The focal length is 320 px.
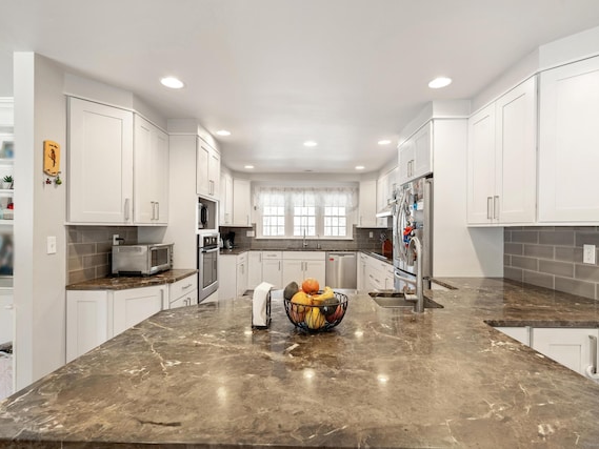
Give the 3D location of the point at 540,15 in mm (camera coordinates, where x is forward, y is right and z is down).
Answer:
(1622, 1216, -1056)

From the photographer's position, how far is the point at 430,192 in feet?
9.07

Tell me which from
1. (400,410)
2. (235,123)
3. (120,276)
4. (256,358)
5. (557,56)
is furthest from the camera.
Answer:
(235,123)

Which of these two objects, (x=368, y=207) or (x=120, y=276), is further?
(x=368, y=207)

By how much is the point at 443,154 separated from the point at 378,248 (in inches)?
153

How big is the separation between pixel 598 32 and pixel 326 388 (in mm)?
2270

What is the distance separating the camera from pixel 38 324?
2112 millimetres

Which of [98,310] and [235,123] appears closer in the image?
[98,310]

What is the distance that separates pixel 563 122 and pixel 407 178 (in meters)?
1.54

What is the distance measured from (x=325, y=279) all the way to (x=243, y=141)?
3.10m

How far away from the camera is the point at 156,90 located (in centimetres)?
260

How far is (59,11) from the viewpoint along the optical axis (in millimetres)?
1656

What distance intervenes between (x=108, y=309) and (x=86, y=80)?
170 cm

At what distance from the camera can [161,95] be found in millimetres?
2684

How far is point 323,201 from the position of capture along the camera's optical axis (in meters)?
6.68

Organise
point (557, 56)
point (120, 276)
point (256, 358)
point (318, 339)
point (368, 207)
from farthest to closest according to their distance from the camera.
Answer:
point (368, 207) > point (120, 276) > point (557, 56) > point (318, 339) > point (256, 358)

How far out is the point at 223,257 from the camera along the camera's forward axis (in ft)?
17.3

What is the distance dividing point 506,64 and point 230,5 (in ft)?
5.85

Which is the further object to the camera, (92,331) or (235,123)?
(235,123)

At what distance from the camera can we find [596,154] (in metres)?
1.71

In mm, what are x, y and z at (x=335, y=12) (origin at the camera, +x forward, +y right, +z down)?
(1613, 179, -1060)

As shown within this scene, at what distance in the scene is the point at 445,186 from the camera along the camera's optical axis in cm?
273

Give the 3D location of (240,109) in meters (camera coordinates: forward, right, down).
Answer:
(2.99, -0.54, -1.06)
